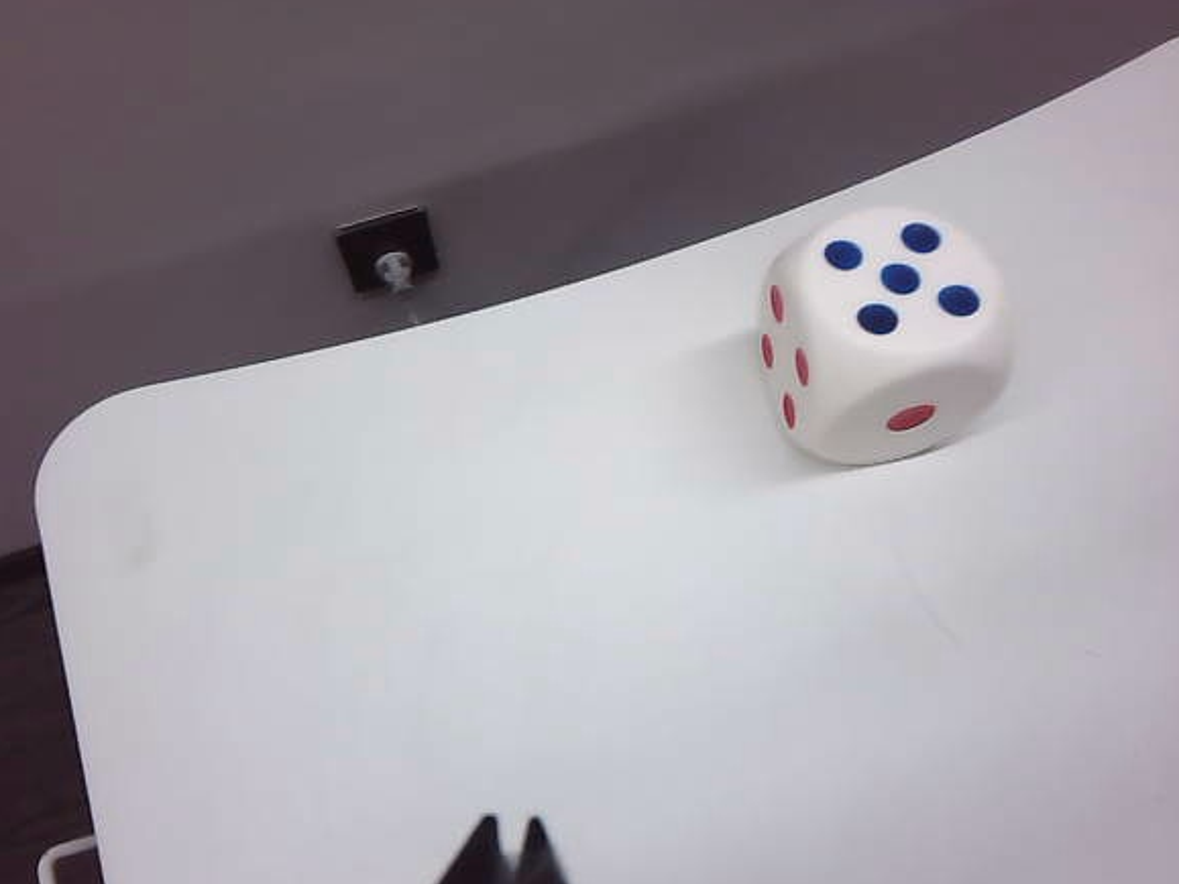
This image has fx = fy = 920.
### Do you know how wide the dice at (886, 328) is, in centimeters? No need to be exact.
About 10 centimeters, judging by the image.

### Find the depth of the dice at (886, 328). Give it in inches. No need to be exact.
Somewhere near 14 inches.

